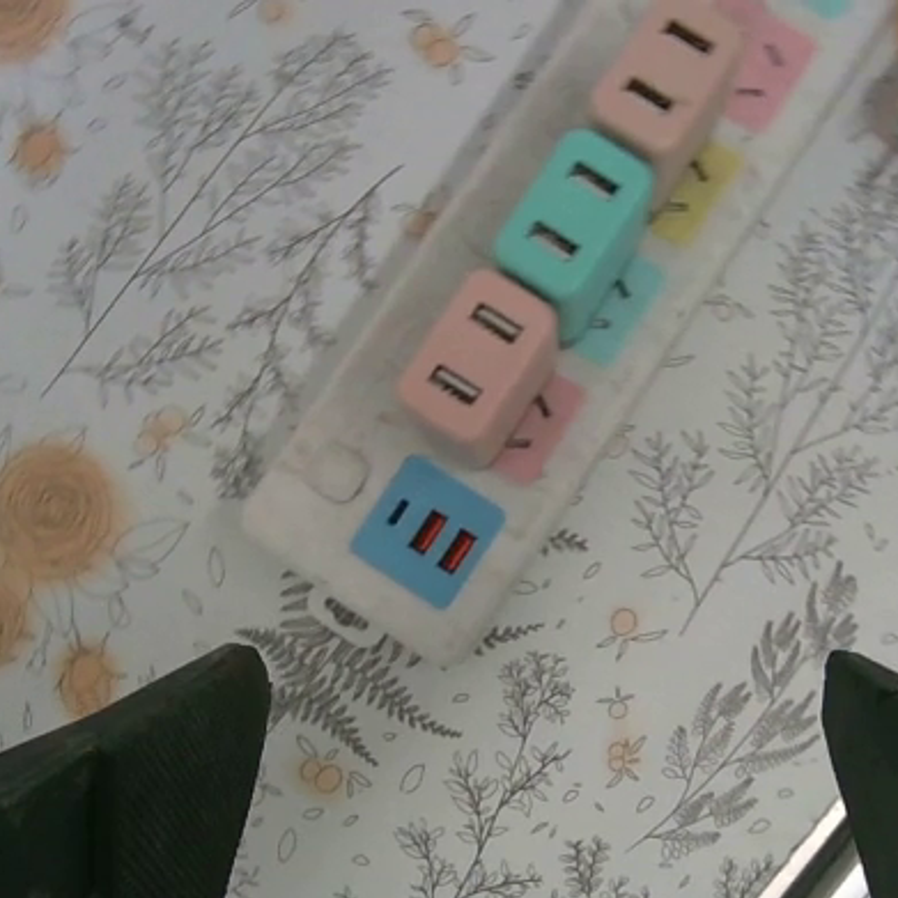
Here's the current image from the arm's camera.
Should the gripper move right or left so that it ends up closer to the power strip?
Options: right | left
left
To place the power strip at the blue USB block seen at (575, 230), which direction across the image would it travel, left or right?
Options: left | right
right
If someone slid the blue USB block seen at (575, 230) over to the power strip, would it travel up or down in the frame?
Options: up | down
down
